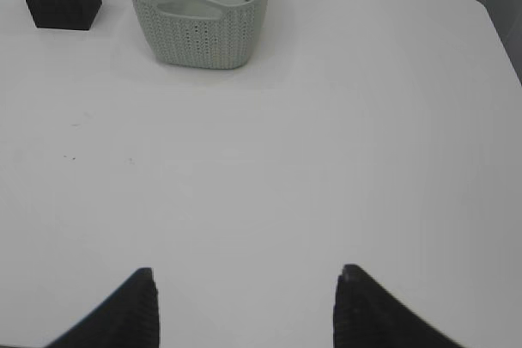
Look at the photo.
Q: Compute the lateral displacement of the basket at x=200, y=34 from the center of the fingertips.
A: 4.2 cm to the left
Q: For the tool to point directly at the basket, does it move up or down in the camera picture?
A: up
Q: How much reach is still needed along the approach axis to get level with the basket?
A: 40.3 cm
